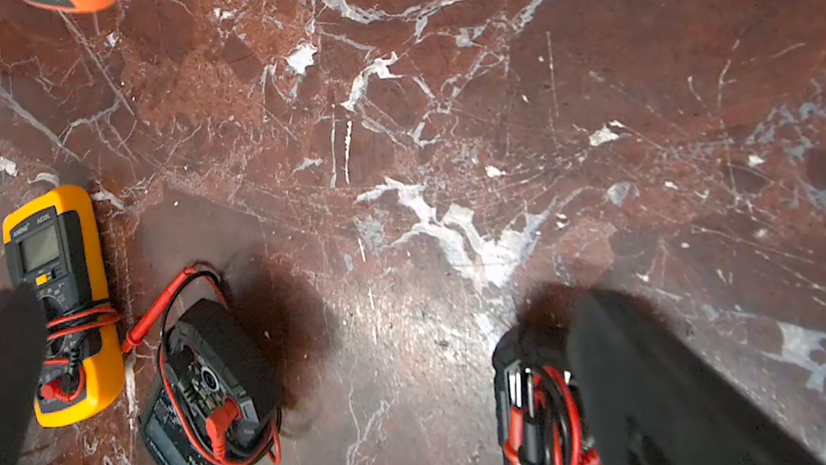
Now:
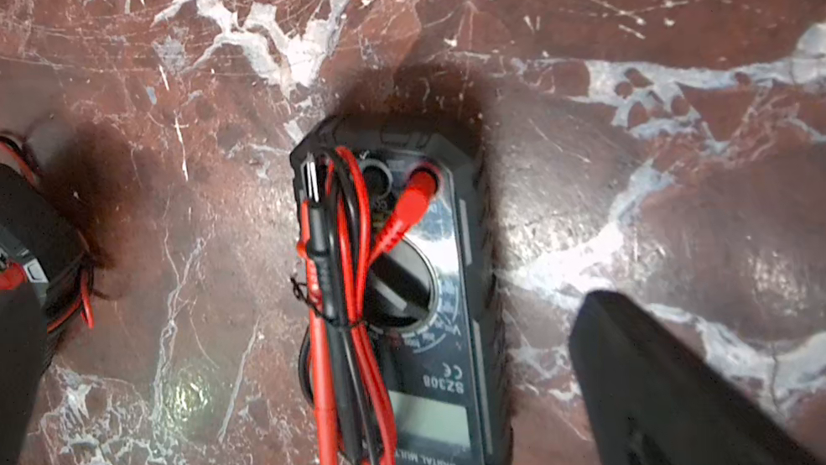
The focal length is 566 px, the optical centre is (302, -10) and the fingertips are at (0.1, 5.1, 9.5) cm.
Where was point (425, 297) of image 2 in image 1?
out of view
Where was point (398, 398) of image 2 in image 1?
out of view
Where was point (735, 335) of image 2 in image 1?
out of view
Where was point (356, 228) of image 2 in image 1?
[569, 447]
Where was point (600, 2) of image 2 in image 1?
[793, 272]
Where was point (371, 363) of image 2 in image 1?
out of view
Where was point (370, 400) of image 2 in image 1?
out of view
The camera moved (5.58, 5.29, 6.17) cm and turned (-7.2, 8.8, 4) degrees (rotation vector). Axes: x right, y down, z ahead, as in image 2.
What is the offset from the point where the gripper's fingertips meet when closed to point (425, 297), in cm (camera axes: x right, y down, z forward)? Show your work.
In image 1: out of view, so can't triangulate
Depth ≈ 19.2 cm
Right of the camera ≈ 4.2 cm
Down from the camera ≈ 9.7 cm
Offset = (right, down, depth) - fingertips = (4.2, 9.7, 19.2) - (0.1, 5.1, 9.5) = (4.1, 4.6, 9.7) cm
Between the fingers? no
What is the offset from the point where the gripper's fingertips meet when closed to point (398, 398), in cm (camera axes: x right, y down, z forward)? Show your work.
In image 1: out of view, so can't triangulate
Depth ≈ 20.0 cm
Right of the camera ≈ 3.4 cm
Down from the camera ≈ 13.4 cm
Offset = (right, down, depth) - fingertips = (3.4, 13.4, 20.0) - (0.1, 5.1, 9.5) = (3.3, 8.3, 10.5) cm
Between the fingers? no
